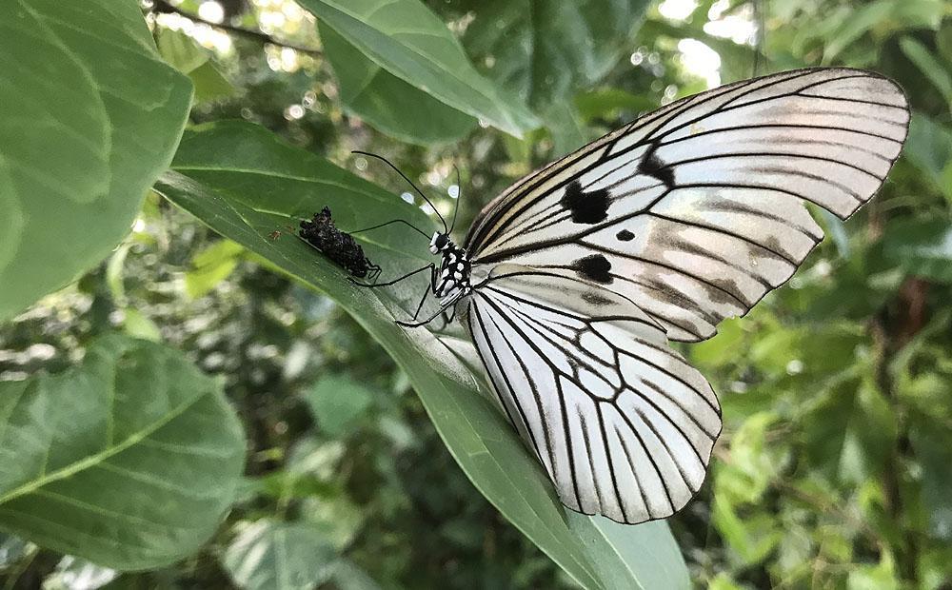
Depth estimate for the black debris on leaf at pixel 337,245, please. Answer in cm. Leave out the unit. 14.2
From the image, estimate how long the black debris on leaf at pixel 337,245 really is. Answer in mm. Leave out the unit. 15
